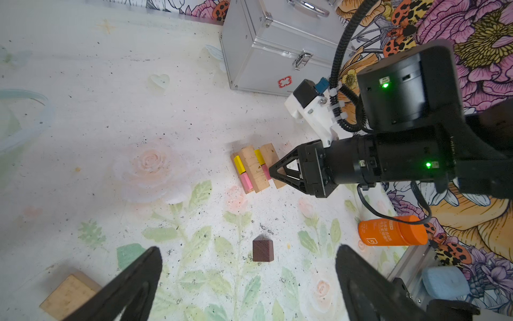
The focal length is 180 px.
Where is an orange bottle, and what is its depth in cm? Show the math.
Location: (382, 232)
Opposite edges: (393, 221), (393, 245)
Size in the image = 245 - 221 = 24 px
True size ≈ 4.8 cm
Depth = focal length × true size / size in the image = 180 × 4.8 / 24 = 36.0 cm
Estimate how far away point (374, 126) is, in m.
0.187
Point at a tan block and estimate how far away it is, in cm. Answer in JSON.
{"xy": [79, 288], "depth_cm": 18.4}
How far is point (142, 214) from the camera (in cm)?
25.7
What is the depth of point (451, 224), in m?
0.490
